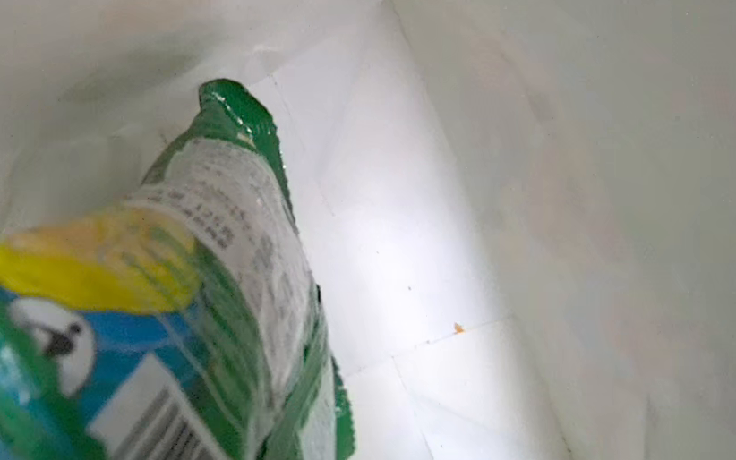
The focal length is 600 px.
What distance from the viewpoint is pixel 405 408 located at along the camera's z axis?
264 mm

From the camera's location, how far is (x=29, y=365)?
5.5 centimetres

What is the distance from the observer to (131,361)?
0.065 meters

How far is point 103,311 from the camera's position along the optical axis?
0.212 feet

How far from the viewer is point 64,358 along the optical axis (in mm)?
58

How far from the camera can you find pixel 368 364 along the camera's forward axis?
0.854 ft

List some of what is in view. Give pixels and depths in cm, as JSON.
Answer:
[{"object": "green snack packet", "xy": [155, 358], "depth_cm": 6.8}]

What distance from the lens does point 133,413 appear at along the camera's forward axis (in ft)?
0.206
